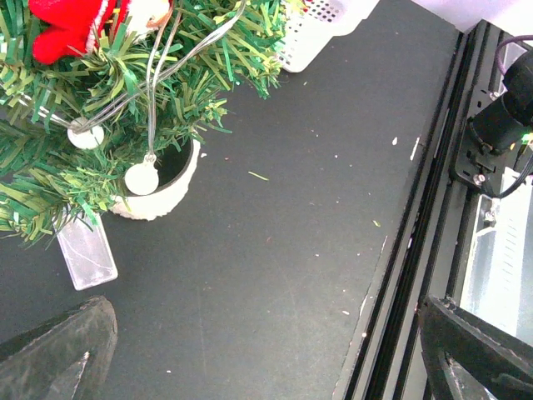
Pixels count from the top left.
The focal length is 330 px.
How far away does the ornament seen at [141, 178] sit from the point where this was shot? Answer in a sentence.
It's roughly 0.157 meters from the lens.
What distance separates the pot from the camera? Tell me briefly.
0.277 meters from the camera.
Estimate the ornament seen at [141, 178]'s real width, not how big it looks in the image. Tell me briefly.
About 0.016 meters.
